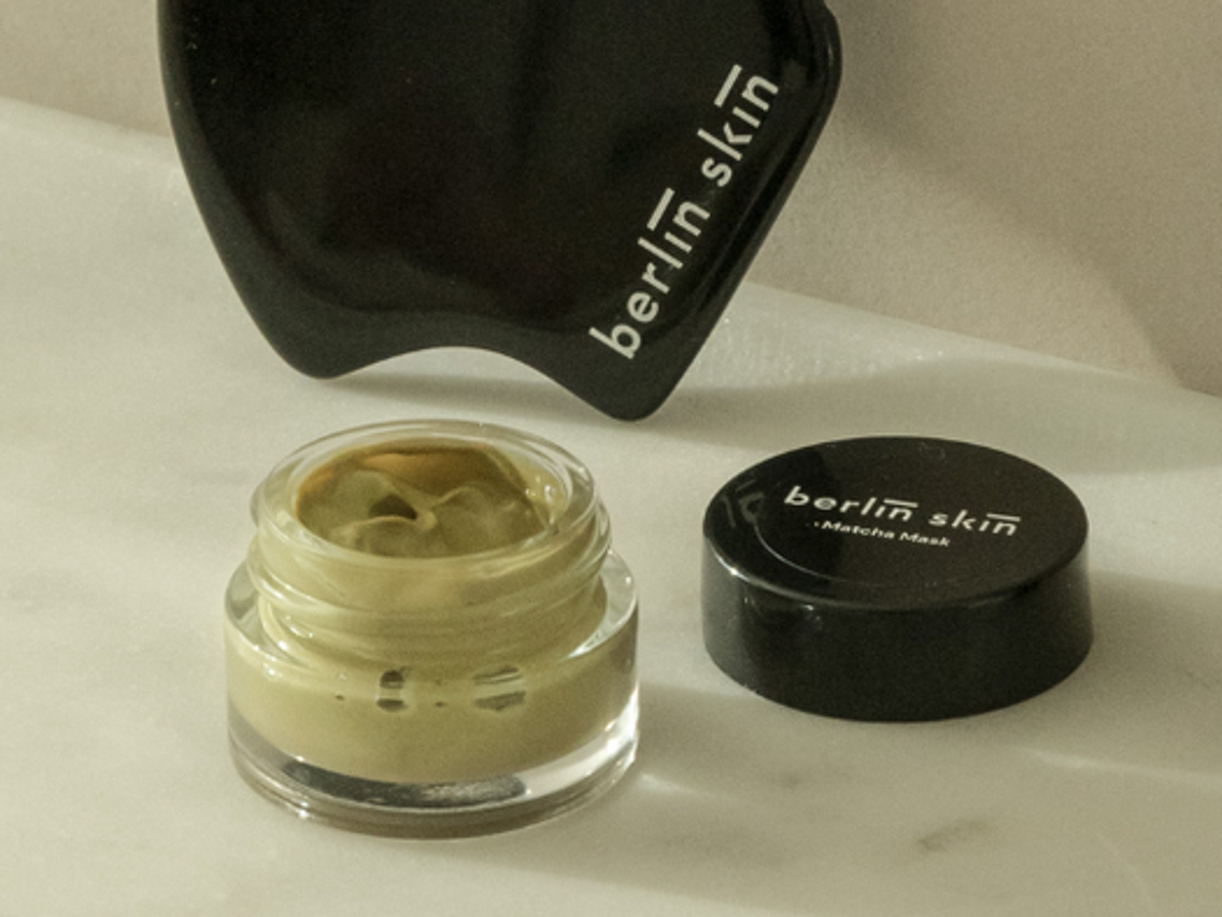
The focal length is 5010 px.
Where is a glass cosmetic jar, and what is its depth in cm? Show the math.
Position in the image: (429, 631)
Edge pixels: (287, 457), (573, 804)
Span in the image = sqrt((573 - 287)^2 + (804 - 457)^2) = 450 px
True span: about 4.1 cm
Distance = focal length * true span / span in the image = 5010 * 4.1 / 450 = 45.6 cm
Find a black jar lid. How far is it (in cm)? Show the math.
Position in the image: (894, 578)
Edge pixels: (704, 578), (1081, 583)
Span in the image = sqrt((1081 - 704)^2 + (583 - 578)^2) = 377 px
True span: about 3.6 cm
Distance = focal length * true span / span in the image = 5010 * 3.6 / 377 = 47.8 cm
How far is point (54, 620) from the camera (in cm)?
48.8
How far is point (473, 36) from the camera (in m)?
0.53
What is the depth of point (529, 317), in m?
0.54
